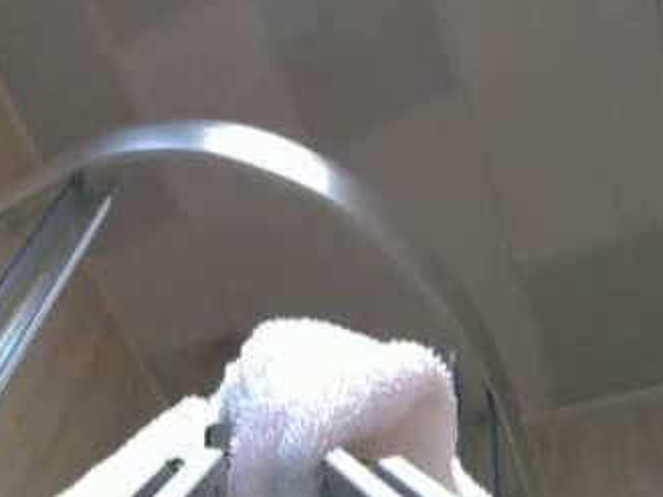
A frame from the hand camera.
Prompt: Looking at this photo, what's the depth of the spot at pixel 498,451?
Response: Roughly 96.4 cm.

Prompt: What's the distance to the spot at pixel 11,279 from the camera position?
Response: Close to 80.1 cm.

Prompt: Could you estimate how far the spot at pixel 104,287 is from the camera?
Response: About 156.0 cm from the camera.

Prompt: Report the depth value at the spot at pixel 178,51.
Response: The camera is 129.2 cm from the spot at pixel 178,51.

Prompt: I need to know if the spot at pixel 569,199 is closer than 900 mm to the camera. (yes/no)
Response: No.

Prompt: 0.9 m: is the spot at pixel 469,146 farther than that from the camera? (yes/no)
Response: Yes.

